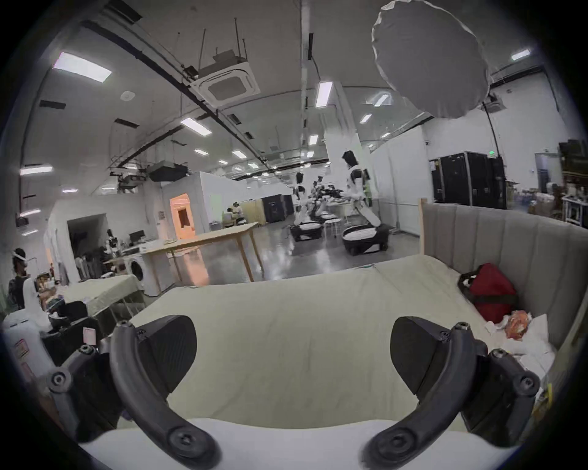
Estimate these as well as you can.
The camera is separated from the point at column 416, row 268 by 0.8 metres.
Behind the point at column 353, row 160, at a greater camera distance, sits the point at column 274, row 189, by 5.8 metres.
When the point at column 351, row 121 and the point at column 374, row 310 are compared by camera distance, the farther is the point at column 351, row 121.
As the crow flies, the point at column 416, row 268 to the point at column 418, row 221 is 2.1 metres.
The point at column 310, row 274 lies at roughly 2.3 metres from the camera.
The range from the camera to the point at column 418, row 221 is 2.4 metres.
